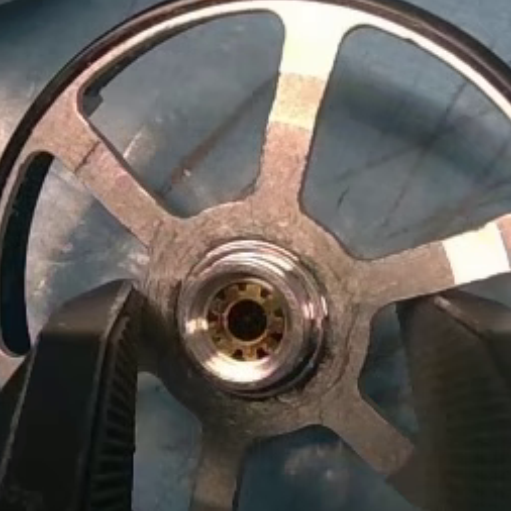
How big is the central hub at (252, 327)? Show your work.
Actual size ≈ 1.8 cm
Opposite edges: (252, 241), (252, 394)
Apparent size = 394 - 241 = 153 px
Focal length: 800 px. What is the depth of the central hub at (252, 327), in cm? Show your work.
Depth = focal length · actual size / apparent size = 800 · 1.8 / 153 = 9.4 cm
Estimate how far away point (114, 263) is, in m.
0.137
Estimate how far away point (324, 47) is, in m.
0.097
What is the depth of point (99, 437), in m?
0.068
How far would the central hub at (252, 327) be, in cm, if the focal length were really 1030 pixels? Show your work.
Depth = focal length · actual size / apparent size = 1030 · 1.8 / 153 = 12.1 cm
